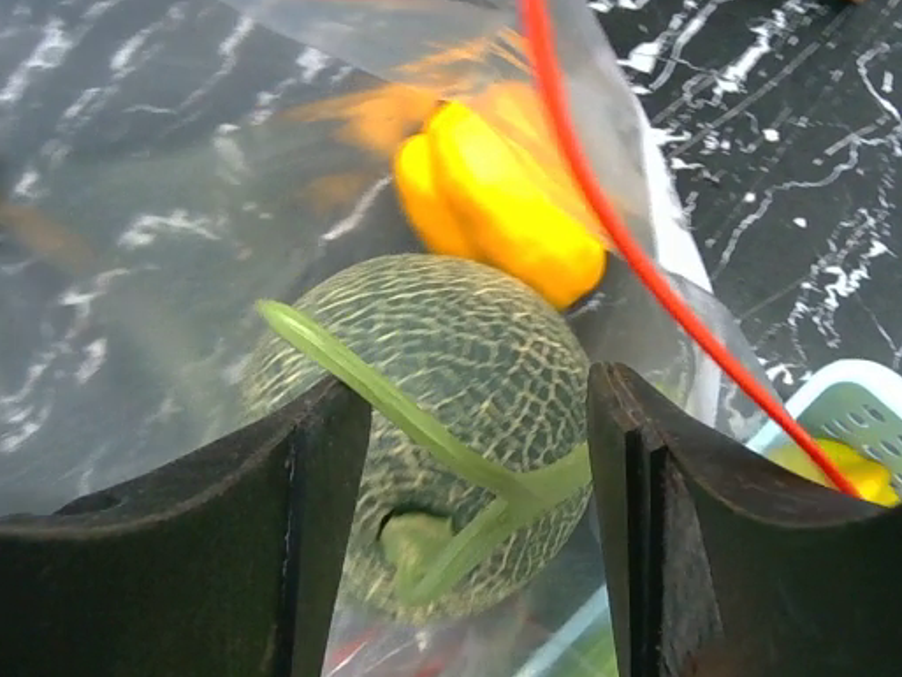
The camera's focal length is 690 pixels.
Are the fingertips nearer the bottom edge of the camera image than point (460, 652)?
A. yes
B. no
B
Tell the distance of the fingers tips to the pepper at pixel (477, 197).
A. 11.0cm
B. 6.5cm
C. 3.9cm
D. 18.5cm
A
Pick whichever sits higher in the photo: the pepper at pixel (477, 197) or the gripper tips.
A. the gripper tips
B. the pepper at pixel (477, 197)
B
